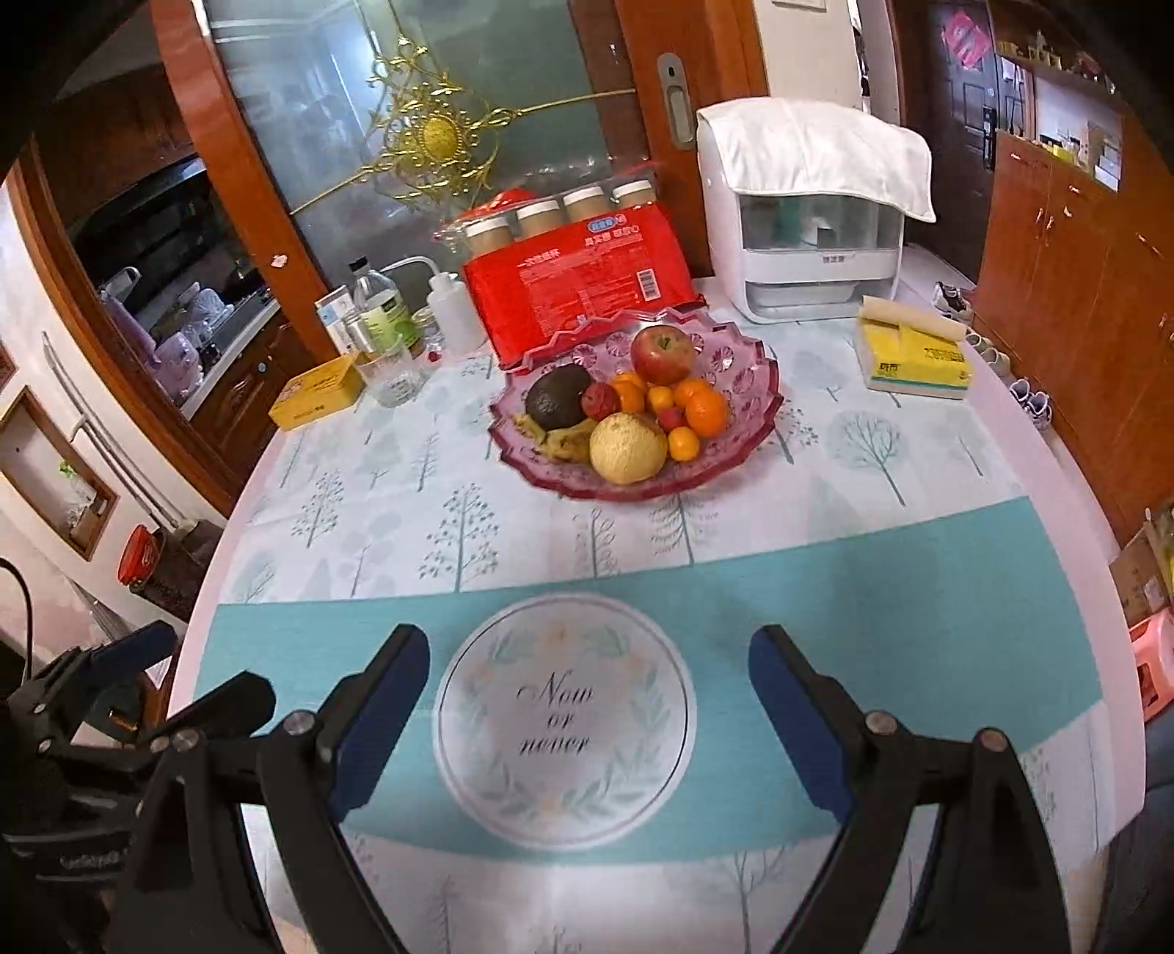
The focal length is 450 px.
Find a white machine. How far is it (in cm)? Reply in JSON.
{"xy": [808, 200], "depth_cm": 38.8}
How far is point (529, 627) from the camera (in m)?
0.35
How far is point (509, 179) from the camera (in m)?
0.55
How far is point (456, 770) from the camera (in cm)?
28.9
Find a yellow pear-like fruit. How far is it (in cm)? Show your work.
Position in the image: (629, 448)
Endpoints: (590, 442), (665, 457)
Apparent size = sqrt((665 - 590)**2 + (457 - 442)**2) = 76 px
Physical size ~ 6.5 cm
Depth = focal length * physical size / apparent size = 450 * 6.5 / 76 = 38.5 cm
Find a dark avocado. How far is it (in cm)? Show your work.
Position in the image: (552, 402)
Endpoints: (541, 377), (583, 419)
Apparent size = sqrt((583 - 541)**2 + (419 - 377)**2) = 59 px
Physical size ~ 5.7 cm
Depth = focal length * physical size / apparent size = 450 * 5.7 / 59 = 43.5 cm
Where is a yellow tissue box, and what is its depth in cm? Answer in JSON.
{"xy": [332, 385], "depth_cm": 61.2}
